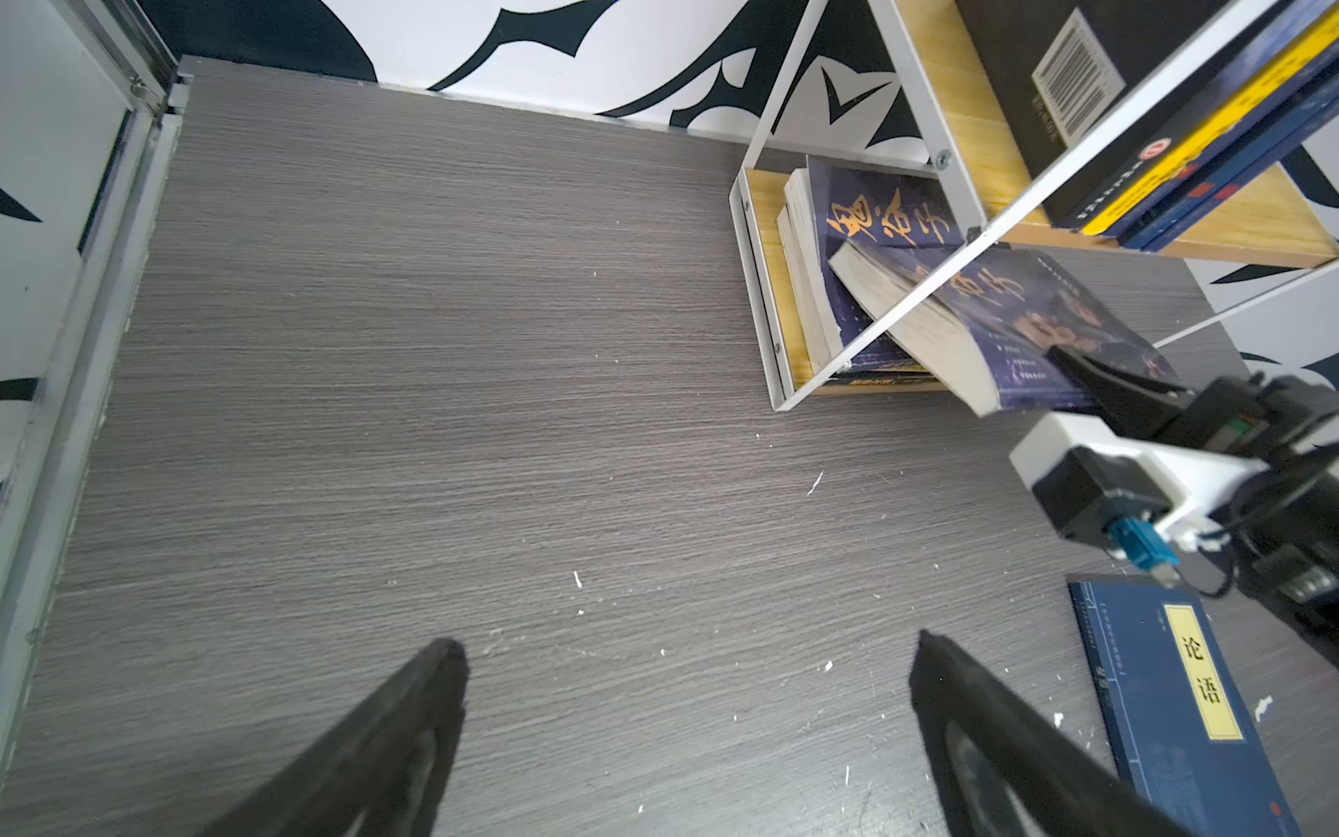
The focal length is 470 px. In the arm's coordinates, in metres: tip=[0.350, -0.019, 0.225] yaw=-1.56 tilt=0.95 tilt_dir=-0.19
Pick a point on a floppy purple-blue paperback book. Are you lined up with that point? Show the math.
Floppy purple-blue paperback book: pixel (1014, 319)
Where the gripper would land if it went straight down: (588, 652)
Gap right in the image ≈ 0.234 m
Gap up in the image ≈ 0.173 m
Image right, in the arm's axes = (cos(yaw), sin(yaw)) = (cos(-1.56), sin(-1.56)) = (0.011, -1.000)
Image up, in the arm's axes = (-sin(yaw), cos(yaw)) = (1.000, 0.011)
Move = gap right × image right + gap up × image up = 0.234 × (0.011, -1.000) + 0.173 × (1.000, 0.011) = (0.176, -0.232) m
Target = tip + move = (0.350, -0.019) + (0.176, -0.232) = (0.526, -0.251) m
Distance to move = √(0.176² + (-0.232)²) = 0.291 m
Lined up (within 0.02 m)? 0.291 ≥ 0.02, so no
